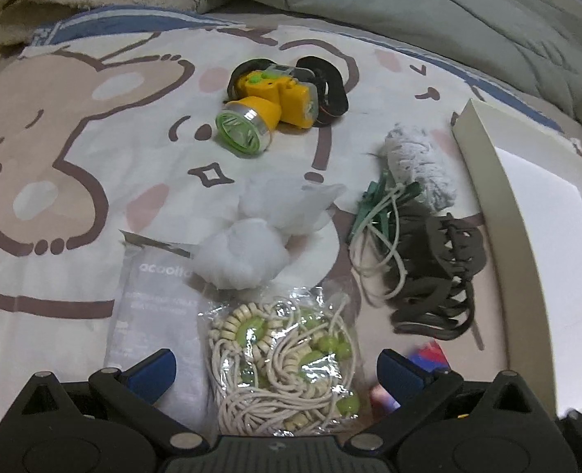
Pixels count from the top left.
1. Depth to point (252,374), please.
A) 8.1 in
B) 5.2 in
B
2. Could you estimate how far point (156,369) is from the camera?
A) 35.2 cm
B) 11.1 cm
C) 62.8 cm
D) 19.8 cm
B
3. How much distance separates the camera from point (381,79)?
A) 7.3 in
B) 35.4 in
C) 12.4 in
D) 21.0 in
C
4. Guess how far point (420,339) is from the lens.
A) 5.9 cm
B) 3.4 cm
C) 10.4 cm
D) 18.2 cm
D
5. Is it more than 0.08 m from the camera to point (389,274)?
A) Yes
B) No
A
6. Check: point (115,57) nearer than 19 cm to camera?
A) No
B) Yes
A
